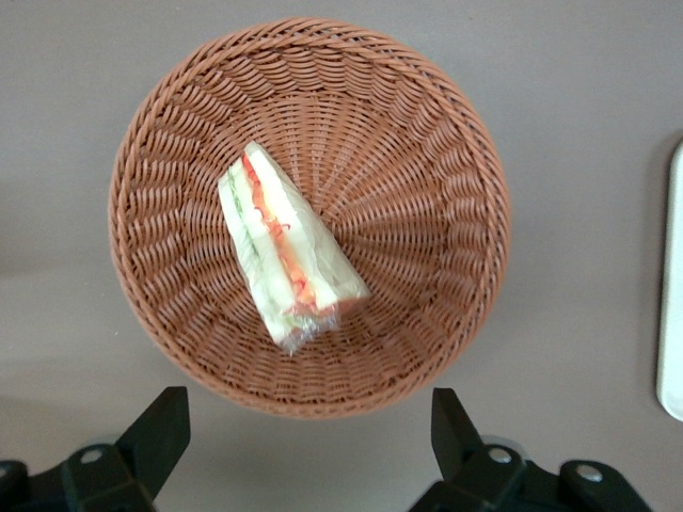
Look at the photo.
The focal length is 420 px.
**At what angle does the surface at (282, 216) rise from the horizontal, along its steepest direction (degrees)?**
43

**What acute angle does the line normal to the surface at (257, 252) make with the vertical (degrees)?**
46

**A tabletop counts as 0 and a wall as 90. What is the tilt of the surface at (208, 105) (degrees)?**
62

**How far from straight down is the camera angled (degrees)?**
13

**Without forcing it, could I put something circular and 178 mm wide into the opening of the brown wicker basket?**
yes

